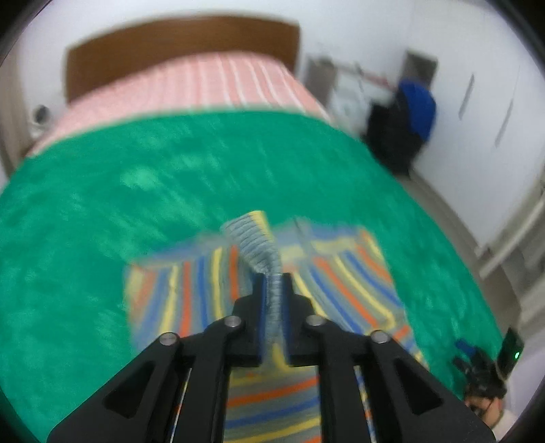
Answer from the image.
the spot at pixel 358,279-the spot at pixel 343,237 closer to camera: The spot at pixel 358,279
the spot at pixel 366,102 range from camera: 55.1 inches
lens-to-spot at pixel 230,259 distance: 11.5 inches
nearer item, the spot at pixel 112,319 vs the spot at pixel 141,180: The spot at pixel 112,319
